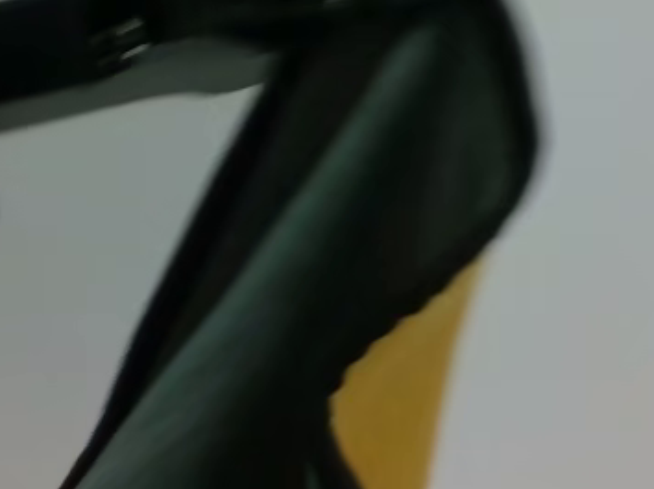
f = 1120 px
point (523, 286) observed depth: 26 inches.
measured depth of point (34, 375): 28 inches.
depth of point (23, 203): 27 inches.
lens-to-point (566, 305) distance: 25 inches.
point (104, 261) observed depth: 28 inches.
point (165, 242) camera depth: 29 inches.
